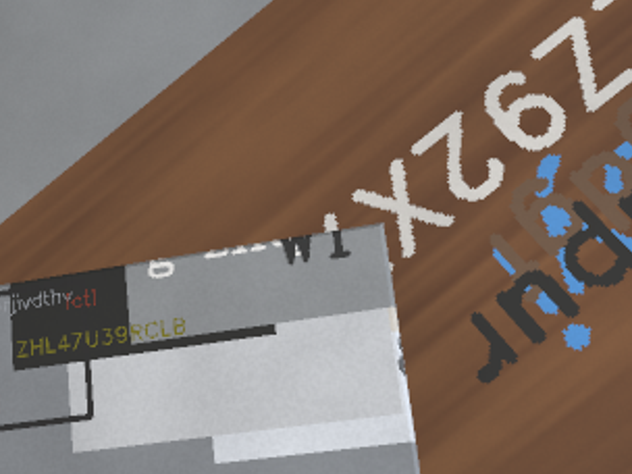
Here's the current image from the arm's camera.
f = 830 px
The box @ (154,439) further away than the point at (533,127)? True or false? False.
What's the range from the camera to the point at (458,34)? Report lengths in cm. 22.0 cm.
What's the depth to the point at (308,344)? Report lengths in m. 0.154 m.
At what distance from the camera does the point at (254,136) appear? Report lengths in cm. 22.0 cm.
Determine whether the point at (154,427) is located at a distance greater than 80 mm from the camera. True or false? True.
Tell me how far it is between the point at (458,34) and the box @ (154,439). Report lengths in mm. 130 mm.
